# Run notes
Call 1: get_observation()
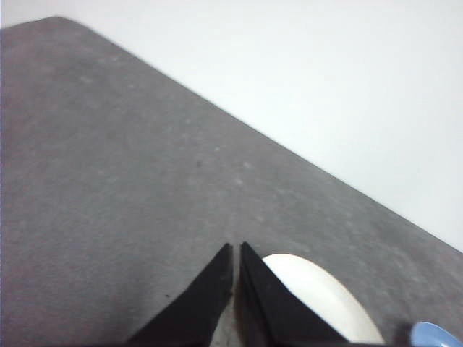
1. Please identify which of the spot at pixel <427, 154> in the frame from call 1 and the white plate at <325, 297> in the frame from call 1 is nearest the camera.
the white plate at <325, 297> in the frame from call 1
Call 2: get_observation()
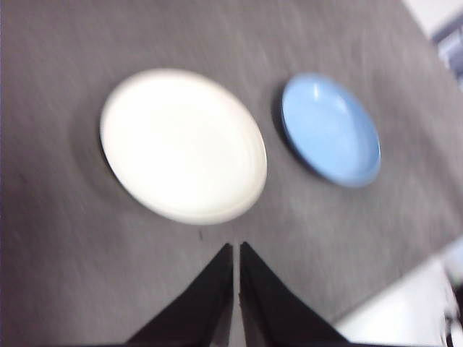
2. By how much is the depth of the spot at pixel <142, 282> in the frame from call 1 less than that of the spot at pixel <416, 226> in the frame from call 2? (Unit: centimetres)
25.2cm
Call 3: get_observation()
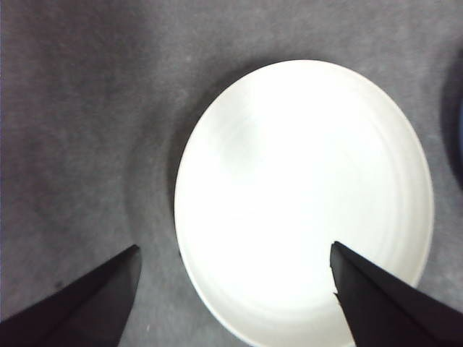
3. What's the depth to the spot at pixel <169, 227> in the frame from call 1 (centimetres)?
37.4cm
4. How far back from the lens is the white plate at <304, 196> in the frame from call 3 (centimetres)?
24.9cm
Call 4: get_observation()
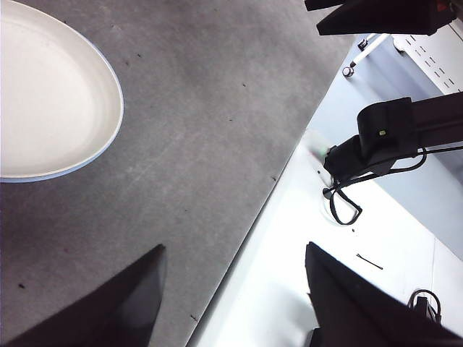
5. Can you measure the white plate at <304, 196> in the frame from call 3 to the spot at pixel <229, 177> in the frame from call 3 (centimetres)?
6.0cm
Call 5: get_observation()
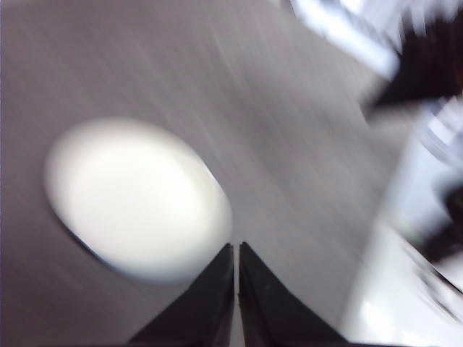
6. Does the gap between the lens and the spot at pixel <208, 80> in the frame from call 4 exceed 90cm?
no
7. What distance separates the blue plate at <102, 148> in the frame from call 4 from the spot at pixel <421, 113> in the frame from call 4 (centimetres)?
36.2cm
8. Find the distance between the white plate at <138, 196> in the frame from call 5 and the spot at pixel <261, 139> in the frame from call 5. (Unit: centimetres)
25.4cm
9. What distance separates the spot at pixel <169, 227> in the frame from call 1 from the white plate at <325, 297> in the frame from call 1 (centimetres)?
22.7cm
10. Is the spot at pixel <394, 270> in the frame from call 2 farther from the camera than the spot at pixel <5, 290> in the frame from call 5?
yes
